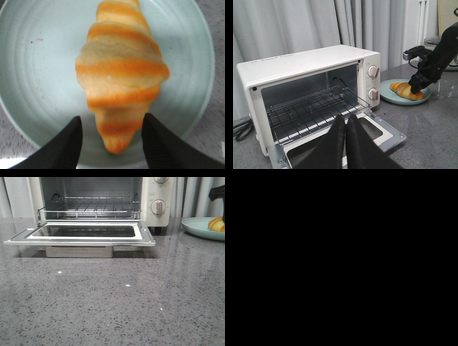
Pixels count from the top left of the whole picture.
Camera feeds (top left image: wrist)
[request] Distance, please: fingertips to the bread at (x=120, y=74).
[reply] It's 38 millimeters.
